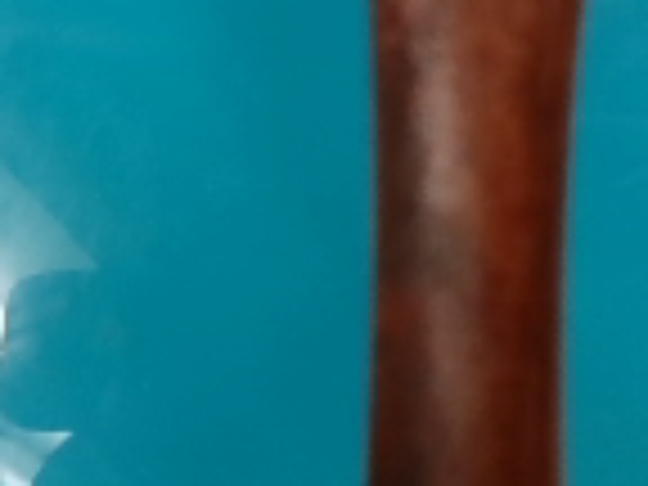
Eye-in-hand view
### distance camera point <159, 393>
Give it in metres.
Approximately 0.159 metres.

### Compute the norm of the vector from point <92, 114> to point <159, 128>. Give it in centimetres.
Approximately 0.8 centimetres.

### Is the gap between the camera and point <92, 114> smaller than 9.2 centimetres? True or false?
False.

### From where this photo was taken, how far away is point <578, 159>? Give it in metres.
Approximately 0.155 metres.

